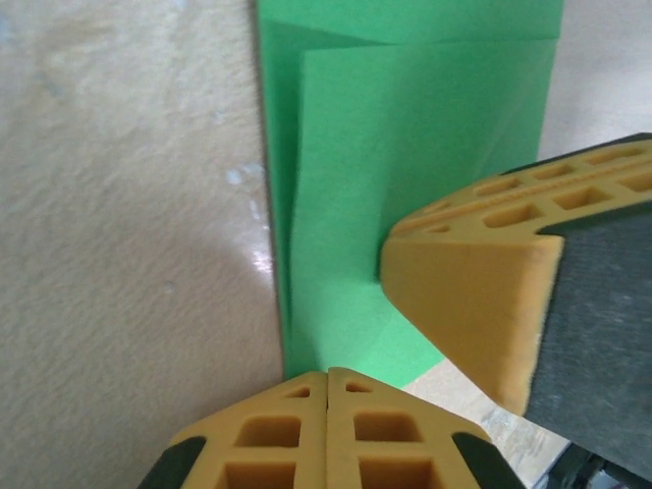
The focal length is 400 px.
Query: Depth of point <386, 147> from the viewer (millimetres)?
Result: 86mm
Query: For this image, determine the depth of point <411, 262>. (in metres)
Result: 0.086m
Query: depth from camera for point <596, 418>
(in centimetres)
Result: 6.9cm
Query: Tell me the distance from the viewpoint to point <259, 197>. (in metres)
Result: 0.071m
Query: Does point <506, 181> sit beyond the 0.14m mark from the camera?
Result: No
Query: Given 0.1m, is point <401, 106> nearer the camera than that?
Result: Yes
